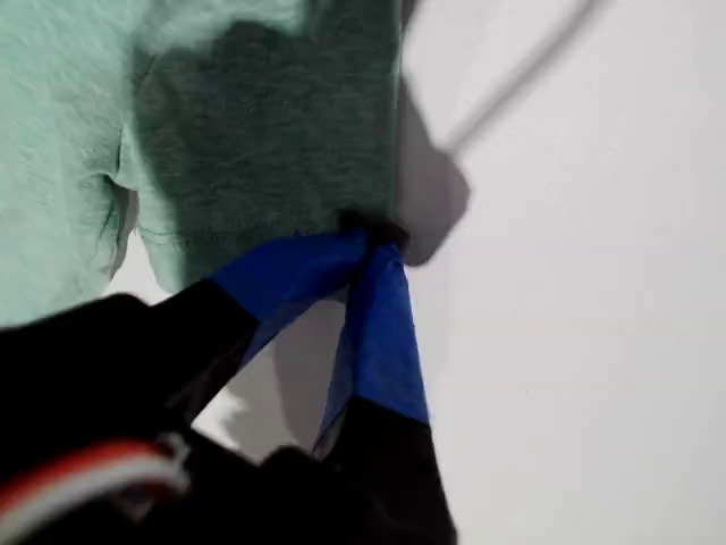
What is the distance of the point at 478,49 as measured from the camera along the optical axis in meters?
0.16

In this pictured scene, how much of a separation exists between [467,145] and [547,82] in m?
0.03

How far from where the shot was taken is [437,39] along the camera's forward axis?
0.16 metres

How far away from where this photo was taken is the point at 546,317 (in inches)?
8.11

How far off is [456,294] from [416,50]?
0.09 metres

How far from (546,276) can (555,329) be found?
1.01 inches

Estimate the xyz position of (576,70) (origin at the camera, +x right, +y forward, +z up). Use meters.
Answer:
(0.060, 0.154, 0.055)

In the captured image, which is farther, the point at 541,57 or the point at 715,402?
the point at 715,402

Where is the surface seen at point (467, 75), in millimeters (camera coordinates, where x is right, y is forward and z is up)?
(31, 160, 56)

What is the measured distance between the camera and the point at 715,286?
0.19 meters

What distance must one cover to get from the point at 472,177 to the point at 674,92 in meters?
0.06

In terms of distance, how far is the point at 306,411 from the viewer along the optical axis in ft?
0.88

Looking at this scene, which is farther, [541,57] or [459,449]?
[459,449]

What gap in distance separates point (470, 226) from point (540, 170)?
29 millimetres

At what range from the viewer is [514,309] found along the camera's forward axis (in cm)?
20.7

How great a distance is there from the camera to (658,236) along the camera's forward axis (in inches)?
7.04

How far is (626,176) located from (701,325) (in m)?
0.07

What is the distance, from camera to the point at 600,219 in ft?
0.59

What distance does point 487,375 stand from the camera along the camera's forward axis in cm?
23.0

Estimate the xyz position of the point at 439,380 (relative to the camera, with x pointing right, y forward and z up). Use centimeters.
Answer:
(3.4, 23.7, -4.6)
